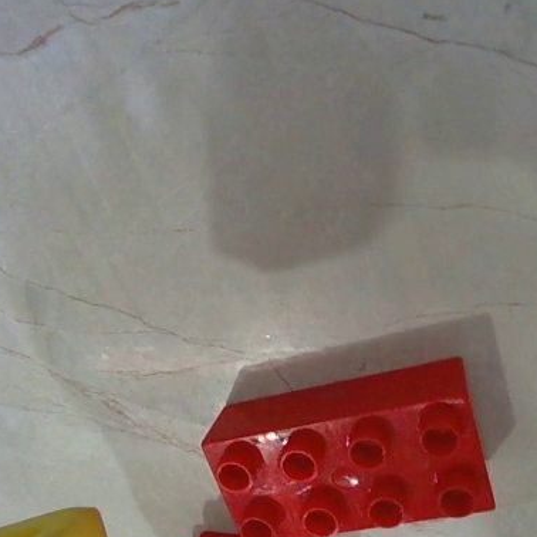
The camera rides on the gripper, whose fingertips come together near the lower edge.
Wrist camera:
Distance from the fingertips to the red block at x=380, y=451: 3.6 centimetres.
